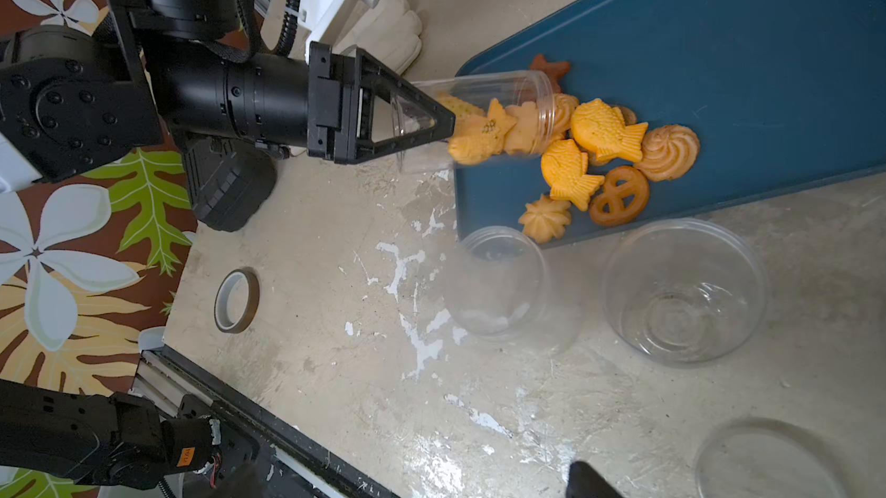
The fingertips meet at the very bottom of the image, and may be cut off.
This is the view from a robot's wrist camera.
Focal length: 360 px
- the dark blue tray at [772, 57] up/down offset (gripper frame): 11 centimeters up
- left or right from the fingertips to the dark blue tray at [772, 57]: right
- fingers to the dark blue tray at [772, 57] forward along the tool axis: 23 centimeters
